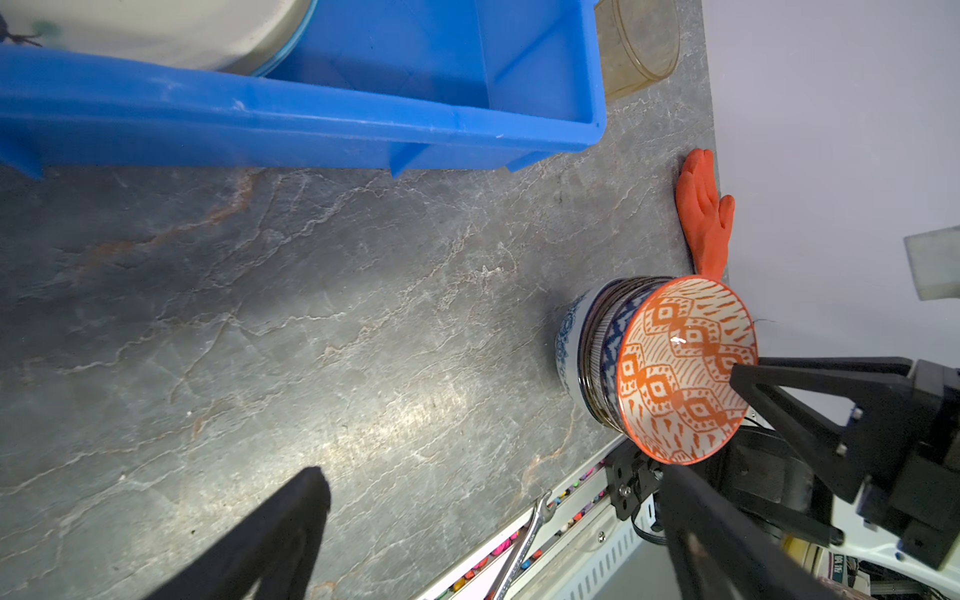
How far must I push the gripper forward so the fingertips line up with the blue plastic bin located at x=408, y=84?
around 20.7 centimeters

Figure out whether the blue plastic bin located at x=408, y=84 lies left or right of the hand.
left

